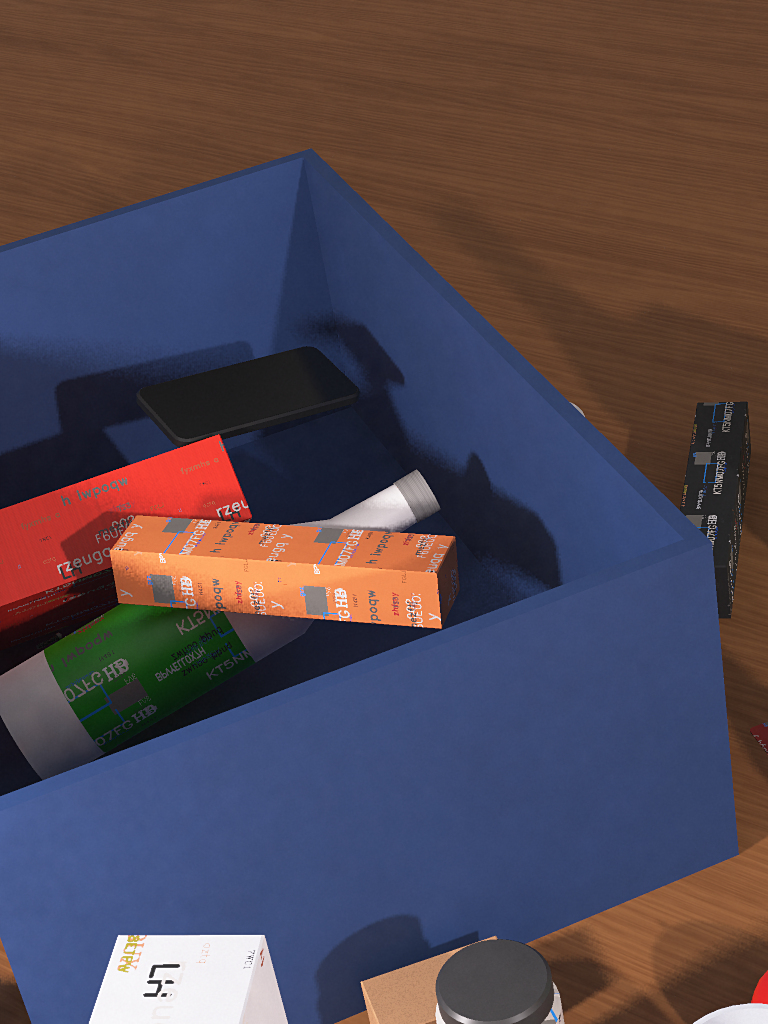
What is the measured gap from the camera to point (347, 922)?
1113mm

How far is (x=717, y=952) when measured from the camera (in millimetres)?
1144

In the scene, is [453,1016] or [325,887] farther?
[325,887]

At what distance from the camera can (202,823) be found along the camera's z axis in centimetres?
104.3

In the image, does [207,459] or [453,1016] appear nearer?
[453,1016]

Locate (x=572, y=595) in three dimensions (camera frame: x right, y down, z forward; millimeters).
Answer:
(95, 42, 1062)

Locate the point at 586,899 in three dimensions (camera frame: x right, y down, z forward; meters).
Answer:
(0.112, 0.215, 1.173)

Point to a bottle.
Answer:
[159, 657]

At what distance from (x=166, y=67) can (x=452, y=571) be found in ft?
4.060

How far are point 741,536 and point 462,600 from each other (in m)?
0.198

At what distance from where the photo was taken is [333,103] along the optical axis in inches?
85.83

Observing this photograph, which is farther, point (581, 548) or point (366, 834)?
point (581, 548)

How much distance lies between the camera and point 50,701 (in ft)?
4.257

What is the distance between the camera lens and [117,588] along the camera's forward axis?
1287 mm

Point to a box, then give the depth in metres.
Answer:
(287,571), 1.246 metres

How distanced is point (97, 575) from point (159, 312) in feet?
0.929

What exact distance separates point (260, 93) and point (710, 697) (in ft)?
4.145

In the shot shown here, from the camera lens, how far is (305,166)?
155.2cm

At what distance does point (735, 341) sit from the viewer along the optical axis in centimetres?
166.6
